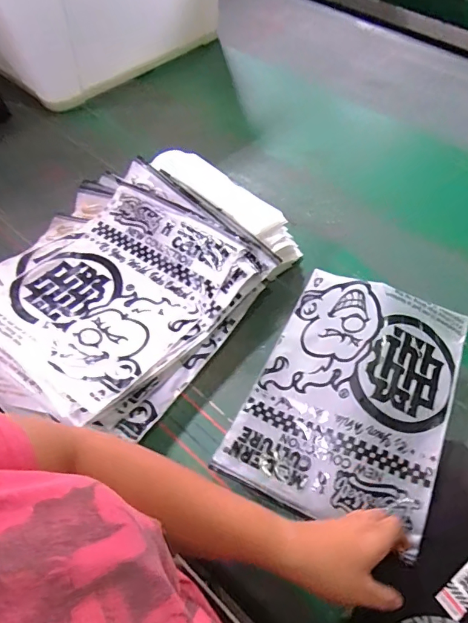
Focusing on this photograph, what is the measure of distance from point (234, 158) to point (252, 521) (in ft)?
2.403

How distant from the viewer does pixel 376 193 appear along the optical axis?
794 millimetres

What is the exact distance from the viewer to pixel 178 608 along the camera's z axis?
27.3 cm

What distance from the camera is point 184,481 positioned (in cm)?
36.6

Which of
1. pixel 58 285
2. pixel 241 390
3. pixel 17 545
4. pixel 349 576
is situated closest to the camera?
pixel 17 545

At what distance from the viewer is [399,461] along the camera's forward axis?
1.586 feet

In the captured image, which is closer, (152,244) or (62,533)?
(62,533)

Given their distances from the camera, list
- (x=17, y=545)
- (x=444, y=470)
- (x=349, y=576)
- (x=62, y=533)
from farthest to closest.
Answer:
(x=444, y=470) > (x=349, y=576) > (x=62, y=533) > (x=17, y=545)

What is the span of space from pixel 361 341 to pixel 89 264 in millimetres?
414

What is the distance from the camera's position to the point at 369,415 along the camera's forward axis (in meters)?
0.502

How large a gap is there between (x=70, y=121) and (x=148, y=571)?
1.024m

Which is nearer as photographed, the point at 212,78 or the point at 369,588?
the point at 369,588

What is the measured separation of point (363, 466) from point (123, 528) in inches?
11.98

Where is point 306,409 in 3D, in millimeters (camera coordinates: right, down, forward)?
(93, 124, 546)

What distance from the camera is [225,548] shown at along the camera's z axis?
0.353 meters

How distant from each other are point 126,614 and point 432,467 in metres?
0.377

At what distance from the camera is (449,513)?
45.4 cm

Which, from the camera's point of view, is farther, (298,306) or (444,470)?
(298,306)

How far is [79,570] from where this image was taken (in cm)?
22.8

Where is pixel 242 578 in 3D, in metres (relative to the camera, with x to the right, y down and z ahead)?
(0.010, 0.280, 0.447)

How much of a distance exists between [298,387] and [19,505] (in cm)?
38.1

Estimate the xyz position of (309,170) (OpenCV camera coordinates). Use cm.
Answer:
(14.6, -26.7, 84.4)

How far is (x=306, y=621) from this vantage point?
422mm
